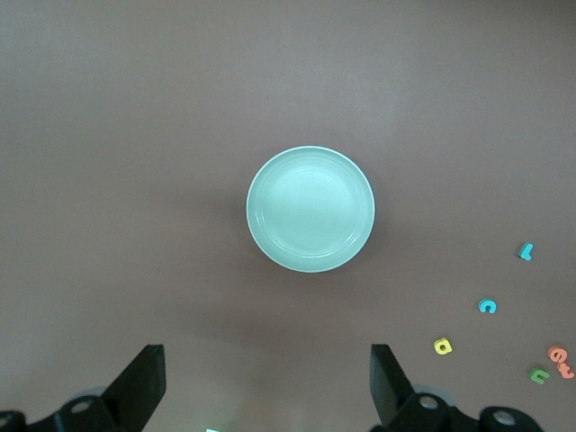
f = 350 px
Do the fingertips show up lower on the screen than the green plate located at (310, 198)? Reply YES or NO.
YES
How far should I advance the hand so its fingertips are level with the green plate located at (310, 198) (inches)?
15.4
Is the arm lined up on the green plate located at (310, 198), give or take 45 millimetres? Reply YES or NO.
NO
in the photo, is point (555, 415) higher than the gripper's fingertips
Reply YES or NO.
NO
